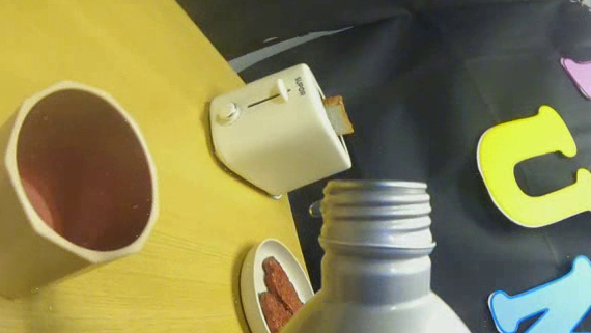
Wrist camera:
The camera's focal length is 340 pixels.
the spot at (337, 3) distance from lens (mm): 859
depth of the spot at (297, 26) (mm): 914
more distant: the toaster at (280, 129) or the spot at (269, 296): toaster at (280, 129)
